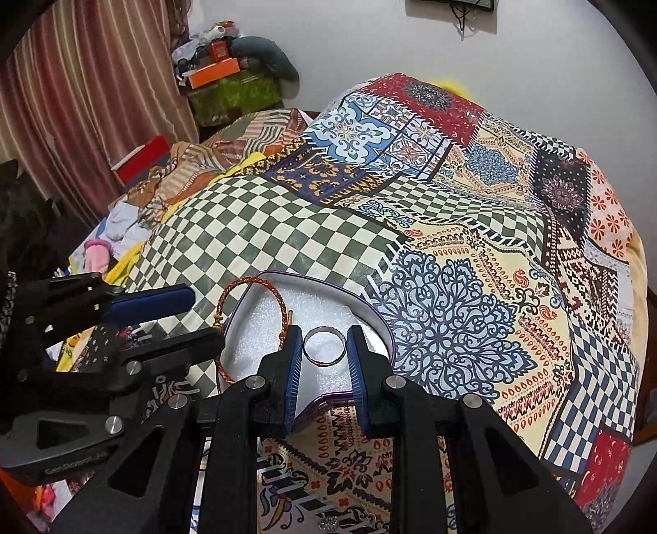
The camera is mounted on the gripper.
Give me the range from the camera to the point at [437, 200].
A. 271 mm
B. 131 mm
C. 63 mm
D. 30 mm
A
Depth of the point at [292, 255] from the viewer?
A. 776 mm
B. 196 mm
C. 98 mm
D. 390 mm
B
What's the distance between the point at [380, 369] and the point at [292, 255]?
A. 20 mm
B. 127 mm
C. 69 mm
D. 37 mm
B
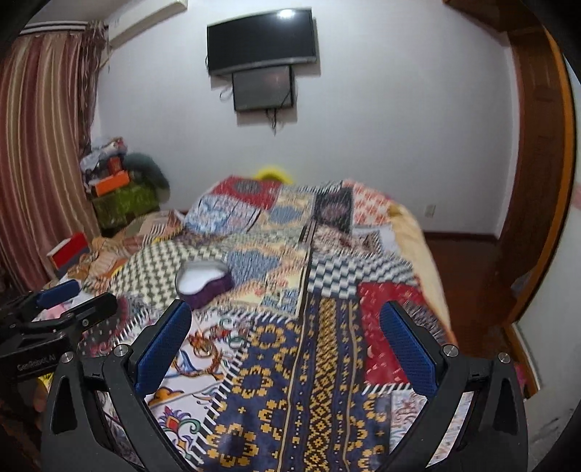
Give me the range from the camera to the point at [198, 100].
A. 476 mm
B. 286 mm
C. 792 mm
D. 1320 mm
D
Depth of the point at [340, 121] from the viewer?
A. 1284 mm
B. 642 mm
A
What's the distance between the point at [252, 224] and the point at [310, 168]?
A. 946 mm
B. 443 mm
A
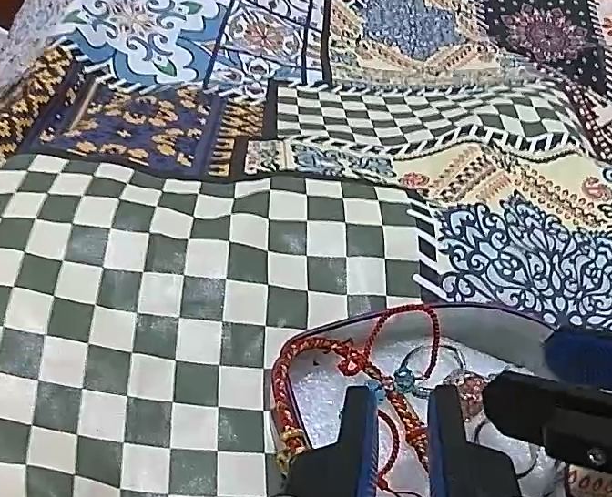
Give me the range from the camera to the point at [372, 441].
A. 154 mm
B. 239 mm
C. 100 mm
C
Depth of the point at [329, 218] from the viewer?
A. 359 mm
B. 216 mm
B
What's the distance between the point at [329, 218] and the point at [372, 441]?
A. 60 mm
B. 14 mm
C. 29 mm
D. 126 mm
D
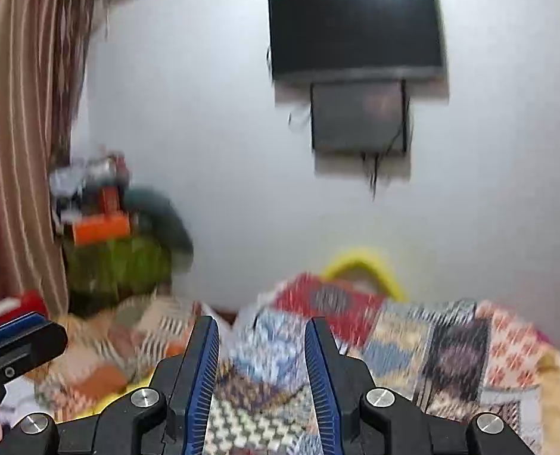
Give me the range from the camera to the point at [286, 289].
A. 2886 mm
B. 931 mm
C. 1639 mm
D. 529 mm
B
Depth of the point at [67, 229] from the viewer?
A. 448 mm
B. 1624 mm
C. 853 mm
B
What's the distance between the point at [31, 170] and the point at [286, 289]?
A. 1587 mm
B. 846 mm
A
